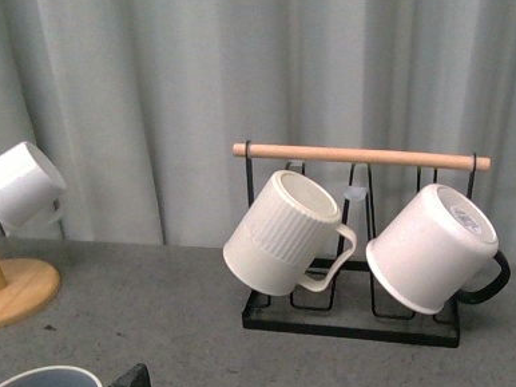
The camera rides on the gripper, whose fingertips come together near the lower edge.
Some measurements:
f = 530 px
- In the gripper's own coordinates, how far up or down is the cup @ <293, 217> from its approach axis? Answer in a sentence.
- Go 13.5 cm down.
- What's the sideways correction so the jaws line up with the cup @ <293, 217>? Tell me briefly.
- Best guess: 3.0 cm to the left.
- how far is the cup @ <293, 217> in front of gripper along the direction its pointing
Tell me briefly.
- 34.9 cm in the pointing direction.
